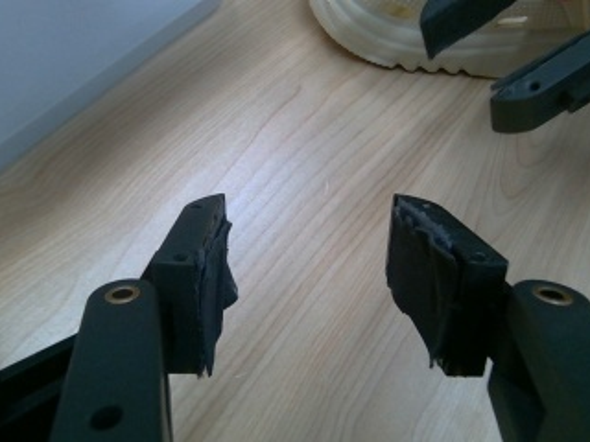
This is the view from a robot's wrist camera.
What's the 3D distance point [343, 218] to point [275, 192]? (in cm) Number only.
3.6
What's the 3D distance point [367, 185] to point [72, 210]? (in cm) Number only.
14.1
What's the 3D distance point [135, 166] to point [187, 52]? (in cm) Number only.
8.0
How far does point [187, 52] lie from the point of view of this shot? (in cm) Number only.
22.0
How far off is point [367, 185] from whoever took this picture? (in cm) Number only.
21.1
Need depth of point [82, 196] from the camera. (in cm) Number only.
16.9
